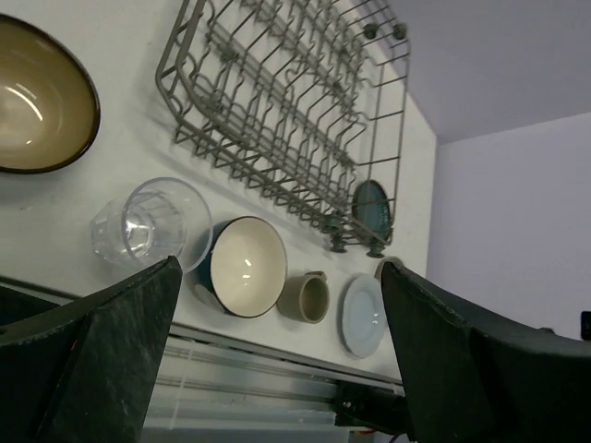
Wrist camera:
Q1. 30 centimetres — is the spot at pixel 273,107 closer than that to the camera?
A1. no

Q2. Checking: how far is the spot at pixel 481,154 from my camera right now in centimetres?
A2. about 101.8 centimetres

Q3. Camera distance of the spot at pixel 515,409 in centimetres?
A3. about 6.0 centimetres

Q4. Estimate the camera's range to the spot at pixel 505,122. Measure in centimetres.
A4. about 97.1 centimetres

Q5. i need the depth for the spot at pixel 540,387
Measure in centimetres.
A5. about 5.3 centimetres

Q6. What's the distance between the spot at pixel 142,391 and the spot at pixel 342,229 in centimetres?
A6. about 46.1 centimetres

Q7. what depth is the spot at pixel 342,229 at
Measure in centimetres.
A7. about 55.7 centimetres

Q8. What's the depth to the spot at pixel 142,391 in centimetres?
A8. about 11.4 centimetres

